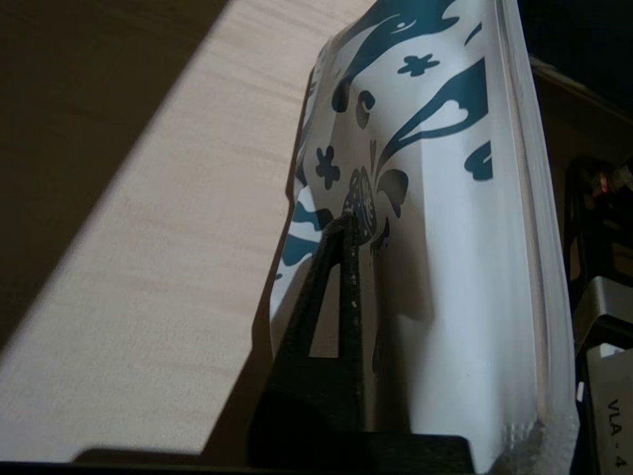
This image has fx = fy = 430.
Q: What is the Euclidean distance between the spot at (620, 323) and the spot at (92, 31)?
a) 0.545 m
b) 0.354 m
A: a
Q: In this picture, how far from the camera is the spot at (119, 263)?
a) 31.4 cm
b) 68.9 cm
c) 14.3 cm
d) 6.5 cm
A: c
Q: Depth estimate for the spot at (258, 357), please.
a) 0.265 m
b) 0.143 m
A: b
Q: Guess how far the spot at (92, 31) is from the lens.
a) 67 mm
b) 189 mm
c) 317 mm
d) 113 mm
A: b
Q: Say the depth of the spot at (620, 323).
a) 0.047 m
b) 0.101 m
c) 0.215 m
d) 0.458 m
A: d
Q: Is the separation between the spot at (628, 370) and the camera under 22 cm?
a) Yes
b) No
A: b
